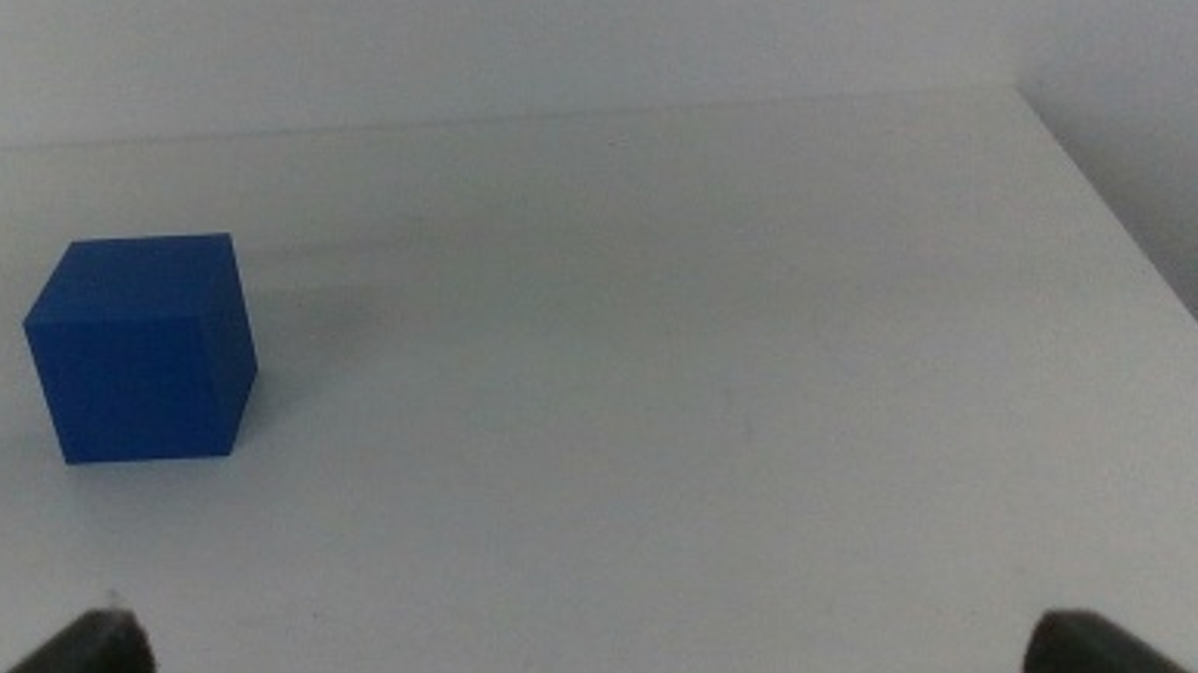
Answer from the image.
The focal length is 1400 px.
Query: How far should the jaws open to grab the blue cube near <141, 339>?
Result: 67 millimeters
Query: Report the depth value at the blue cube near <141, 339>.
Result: 402 millimeters
